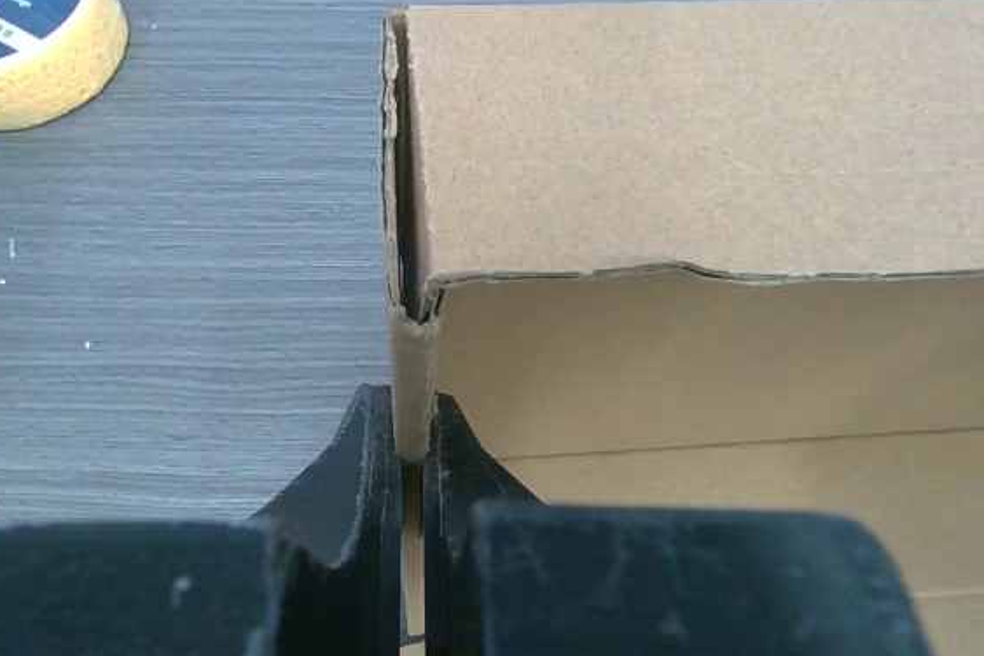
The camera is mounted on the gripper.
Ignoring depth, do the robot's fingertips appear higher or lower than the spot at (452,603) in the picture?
higher

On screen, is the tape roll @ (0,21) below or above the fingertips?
above

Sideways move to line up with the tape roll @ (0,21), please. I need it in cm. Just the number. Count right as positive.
-19.4

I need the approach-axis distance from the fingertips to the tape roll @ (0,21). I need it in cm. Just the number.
23.3

